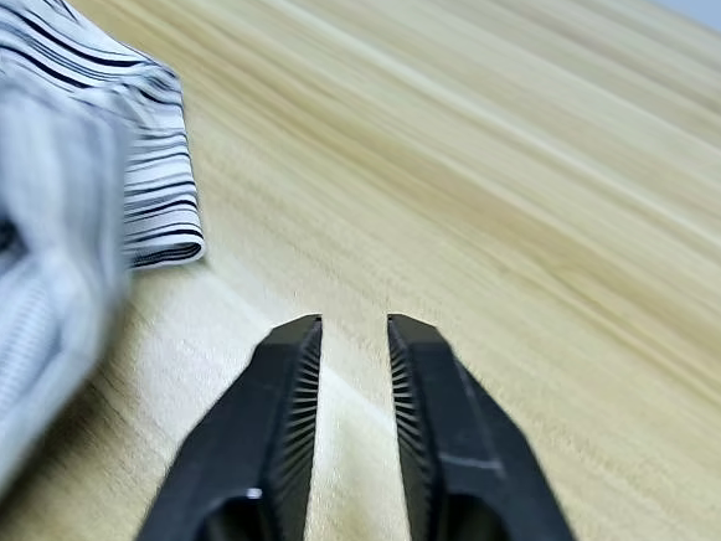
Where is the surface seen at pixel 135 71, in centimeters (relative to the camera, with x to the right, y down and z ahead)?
(-11.7, -10.3, 20.6)

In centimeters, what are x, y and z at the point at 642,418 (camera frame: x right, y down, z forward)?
(10.5, 5.5, 13.5)

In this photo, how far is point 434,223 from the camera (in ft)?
0.601

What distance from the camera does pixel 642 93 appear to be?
12.94 inches

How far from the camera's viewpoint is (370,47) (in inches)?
11.17

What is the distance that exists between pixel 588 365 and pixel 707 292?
0.096 meters

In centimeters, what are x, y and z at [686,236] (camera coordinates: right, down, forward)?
(18.3, -1.9, 21.2)

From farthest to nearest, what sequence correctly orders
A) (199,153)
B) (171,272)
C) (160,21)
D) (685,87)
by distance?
(685,87) → (160,21) → (199,153) → (171,272)

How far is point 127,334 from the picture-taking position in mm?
123

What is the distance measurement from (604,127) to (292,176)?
23.3cm

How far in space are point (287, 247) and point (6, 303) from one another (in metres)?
0.091

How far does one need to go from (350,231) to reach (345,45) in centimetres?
17.8

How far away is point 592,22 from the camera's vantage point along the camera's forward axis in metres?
0.422

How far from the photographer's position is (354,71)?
0.259m

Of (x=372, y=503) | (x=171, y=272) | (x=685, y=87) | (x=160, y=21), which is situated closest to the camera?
(x=372, y=503)

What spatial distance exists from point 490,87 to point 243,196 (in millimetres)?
207

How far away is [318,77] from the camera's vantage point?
0.806 feet

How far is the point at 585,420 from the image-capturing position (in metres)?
0.131

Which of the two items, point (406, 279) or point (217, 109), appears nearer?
point (406, 279)

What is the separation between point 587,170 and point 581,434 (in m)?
0.171

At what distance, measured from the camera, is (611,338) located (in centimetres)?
15.7
